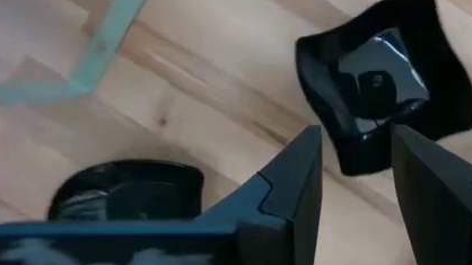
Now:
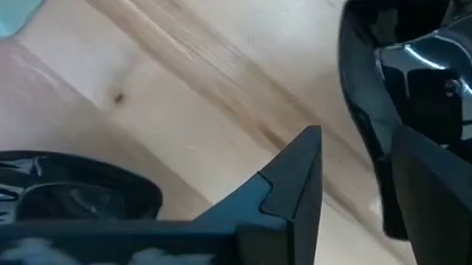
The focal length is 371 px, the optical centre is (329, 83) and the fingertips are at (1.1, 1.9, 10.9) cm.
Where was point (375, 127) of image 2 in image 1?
[337, 115]
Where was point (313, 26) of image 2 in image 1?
[280, 54]
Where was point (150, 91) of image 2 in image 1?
[183, 114]
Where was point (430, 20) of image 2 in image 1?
[354, 41]
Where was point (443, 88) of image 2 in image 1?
[371, 81]
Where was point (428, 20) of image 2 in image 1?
[353, 41]
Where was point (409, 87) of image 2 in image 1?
[359, 85]
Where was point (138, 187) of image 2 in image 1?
[187, 177]
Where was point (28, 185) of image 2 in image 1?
[111, 187]
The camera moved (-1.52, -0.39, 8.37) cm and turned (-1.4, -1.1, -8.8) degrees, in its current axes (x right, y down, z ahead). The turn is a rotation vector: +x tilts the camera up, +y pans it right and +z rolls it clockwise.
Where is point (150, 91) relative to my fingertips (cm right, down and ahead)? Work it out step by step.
In image 1: (183, 114)
Lens distortion: small
Without the rotation = (183, 114) rotated by (1.4, 1.1, 8.8) degrees = (189, 83)
Disparity in x = 189 - 150 = 39 px
Pixels from centre = 189 - 329 = -140 px
Depth = (focal length * move right - pixels from centre * move ahead) / disparity = (371 * (-1.52) - (-140) * 8.37) / 39 = (-563.92 - (-1171.8)) / 39 = 607.88 / 39 = 15.6 cm
Right of the camera = (x - centre x) * depth / focal length = (150 - 329) * 15.6 / 371 = -7.5 cm
Down from the camera = (y - centre y) * depth / focal length = (91 - 83) * 15.6 / 371 = 0.3 cm
Offset = (right, down, depth) - fingertips = (-7.5, 0.3, 15.6) - (1.1, 1.9, 10.9) = (-8.6, -1.6, 4.7) cm
Between the fingers? no
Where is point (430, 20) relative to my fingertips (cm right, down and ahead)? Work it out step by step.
In image 1: (354, 41)
Lens distortion: small
Without the rotation = (354, 41) rotated by (1.4, 1.1, 8.8) degrees = (368, 37)
Disparity in x = 368 - 430 = -62 px
Pixels from centre = 368 - 329 = 39 px
Depth = (focal length * move right - pixels from centre * move ahead) / disparity = (371 * (-1.52) - 39 * 8.37) / (-62) = (-563.92 - 326.43) / (-62) = -890.35 / (-62) = 14.4 cm
Right of the camera = (x - centre x) * depth / focal length = (430 - 329) * 14.4 / 371 = 3.9 cm
Down from the camera = (y - centre y) * depth / focal length = (20 - 83) * 14.4 / 371 = -2.4 cm
Offset = (right, down, depth) - fingertips = (3.9, -2.4, 14.4) - (1.1, 1.9, 10.9) = (2.8, -4.3, 3.5) cm
Between the fingers? no
